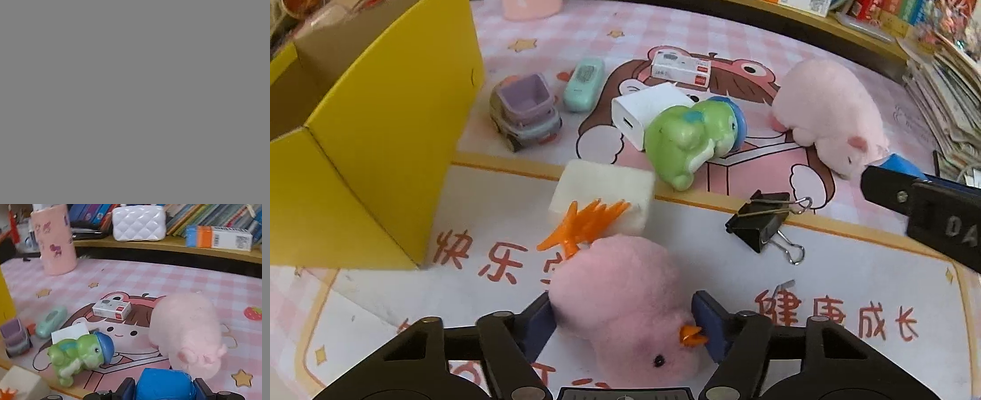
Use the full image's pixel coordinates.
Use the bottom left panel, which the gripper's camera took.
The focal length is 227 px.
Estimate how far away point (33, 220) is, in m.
0.405
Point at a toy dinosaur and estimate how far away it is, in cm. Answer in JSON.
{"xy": [76, 355], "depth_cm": 23.1}
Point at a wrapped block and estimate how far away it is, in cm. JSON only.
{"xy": [163, 394], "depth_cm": 12.7}
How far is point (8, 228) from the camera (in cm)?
72.8
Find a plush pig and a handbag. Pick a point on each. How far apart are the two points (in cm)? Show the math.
Plush pig: pixel (186, 327), depth ≈ 21.9 cm
Handbag: pixel (138, 222), depth ≈ 48.1 cm
Gap in the image plane ≈ 25.8 cm
Depth gap = 48.1 - 21.9 = 26.2 cm
Distance = √(gap in the image plane² + depth gap²) = √(25.8² + 26.2²) = 36.8 cm
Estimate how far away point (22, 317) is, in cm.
35.4
